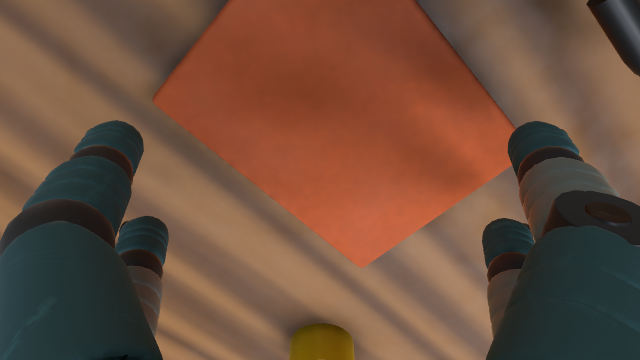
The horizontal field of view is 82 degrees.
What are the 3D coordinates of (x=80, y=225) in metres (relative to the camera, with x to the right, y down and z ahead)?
(-0.046, 0.009, 0.071)

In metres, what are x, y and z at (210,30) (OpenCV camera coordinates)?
(-0.040, -0.055, 0.136)

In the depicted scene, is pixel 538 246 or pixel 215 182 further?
pixel 215 182

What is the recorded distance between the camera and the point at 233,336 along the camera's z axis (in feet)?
0.762

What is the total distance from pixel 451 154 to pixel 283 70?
7.9 cm

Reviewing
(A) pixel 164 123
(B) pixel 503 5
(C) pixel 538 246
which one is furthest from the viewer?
(A) pixel 164 123

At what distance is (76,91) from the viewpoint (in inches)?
6.05

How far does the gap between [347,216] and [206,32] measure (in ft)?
0.326

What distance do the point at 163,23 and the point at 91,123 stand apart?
0.187 ft

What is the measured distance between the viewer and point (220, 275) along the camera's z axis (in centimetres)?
20.6

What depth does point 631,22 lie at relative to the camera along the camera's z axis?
101 millimetres

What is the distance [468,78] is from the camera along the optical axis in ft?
0.470

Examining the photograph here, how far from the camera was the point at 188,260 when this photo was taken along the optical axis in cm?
20.0

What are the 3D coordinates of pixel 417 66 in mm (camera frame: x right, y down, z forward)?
(37, -43, 141)

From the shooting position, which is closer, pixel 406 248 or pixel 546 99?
pixel 546 99

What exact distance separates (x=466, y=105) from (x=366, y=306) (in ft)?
0.422

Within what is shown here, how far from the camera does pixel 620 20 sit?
0.332 feet

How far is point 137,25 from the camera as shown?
140mm

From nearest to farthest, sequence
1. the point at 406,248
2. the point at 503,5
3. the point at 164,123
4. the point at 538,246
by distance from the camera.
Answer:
the point at 538,246, the point at 503,5, the point at 164,123, the point at 406,248

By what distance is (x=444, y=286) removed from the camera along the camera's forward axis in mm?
208

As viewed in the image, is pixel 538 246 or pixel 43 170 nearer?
pixel 538 246

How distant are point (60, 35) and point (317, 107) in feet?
0.337

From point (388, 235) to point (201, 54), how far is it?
11.7 cm
